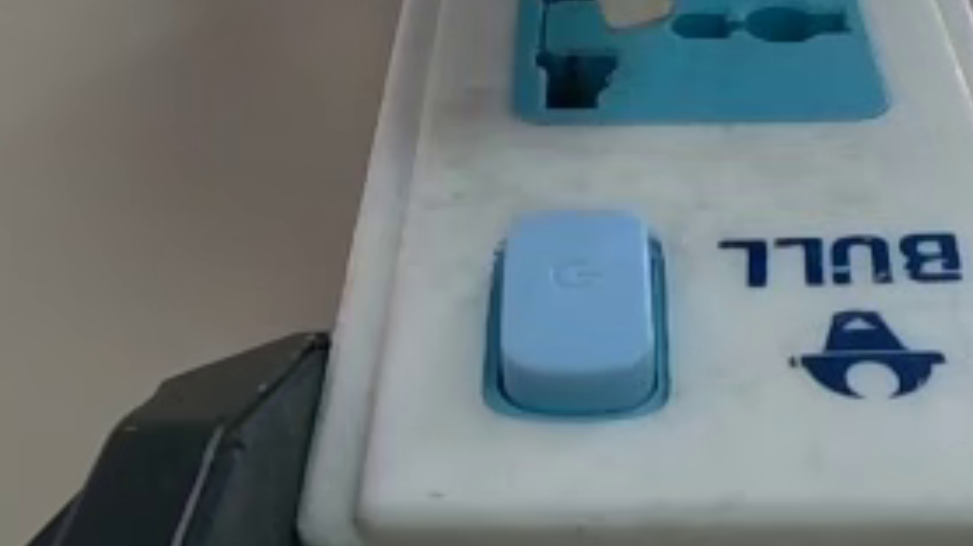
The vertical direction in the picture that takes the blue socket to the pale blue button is down.
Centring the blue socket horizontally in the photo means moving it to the left.
